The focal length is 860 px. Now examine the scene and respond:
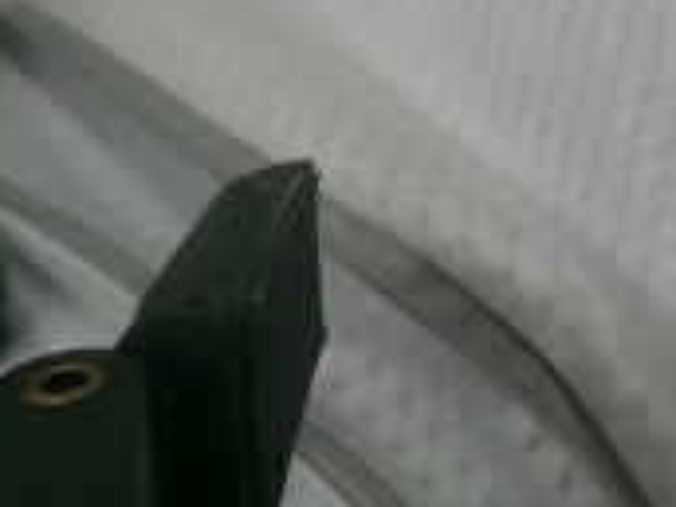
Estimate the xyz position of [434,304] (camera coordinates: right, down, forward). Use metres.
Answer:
(0.016, 0.008, 0.136)

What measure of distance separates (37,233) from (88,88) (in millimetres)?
40

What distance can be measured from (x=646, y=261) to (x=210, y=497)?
0.264 ft

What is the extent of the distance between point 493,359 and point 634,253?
28mm

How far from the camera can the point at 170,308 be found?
0.073 m

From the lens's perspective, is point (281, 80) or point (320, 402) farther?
point (281, 80)

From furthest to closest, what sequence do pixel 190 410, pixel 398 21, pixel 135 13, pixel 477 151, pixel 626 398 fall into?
pixel 135 13 > pixel 398 21 > pixel 477 151 > pixel 626 398 > pixel 190 410

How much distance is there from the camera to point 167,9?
0.202 metres

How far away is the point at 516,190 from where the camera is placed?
0.142 m

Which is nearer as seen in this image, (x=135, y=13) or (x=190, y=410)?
(x=190, y=410)

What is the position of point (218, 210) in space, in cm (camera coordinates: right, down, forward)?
(-1.2, -0.5, 9.3)

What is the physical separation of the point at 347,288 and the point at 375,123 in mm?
34

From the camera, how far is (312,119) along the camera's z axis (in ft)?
0.546

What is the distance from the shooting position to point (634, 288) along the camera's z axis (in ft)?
0.413

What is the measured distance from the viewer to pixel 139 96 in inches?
7.42

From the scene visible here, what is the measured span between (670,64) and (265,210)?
9.1cm

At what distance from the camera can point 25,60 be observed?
0.209 meters

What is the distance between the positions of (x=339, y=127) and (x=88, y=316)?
0.184 feet

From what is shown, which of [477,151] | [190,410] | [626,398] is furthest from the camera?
[477,151]

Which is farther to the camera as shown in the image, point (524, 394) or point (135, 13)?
point (135, 13)

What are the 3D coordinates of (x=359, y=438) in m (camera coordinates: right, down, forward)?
(0.004, 0.028, 0.132)

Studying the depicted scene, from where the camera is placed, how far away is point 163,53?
194 mm

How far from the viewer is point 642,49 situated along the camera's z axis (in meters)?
0.149
